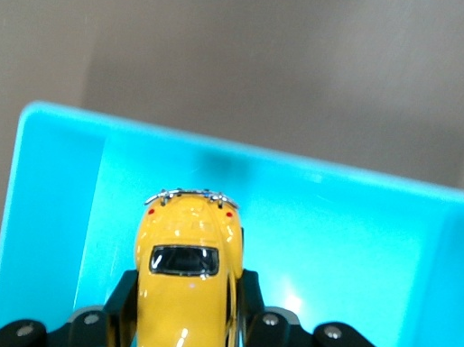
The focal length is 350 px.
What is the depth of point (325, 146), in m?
0.29
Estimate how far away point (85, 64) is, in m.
0.33
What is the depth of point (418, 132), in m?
0.28
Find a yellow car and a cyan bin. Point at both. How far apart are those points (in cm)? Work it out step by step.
Yellow car: at (190, 239), depth ≈ 13.2 cm
Cyan bin: at (392, 257), depth ≈ 28.5 cm
Offset in the image plane ≈ 16.2 cm
Depth offset = 28.5 - 13.2 = 15.3 cm
Distance = √(offset in the image plane² + depth offset²) = √(16.2² + 15.3²) = 22.3 cm
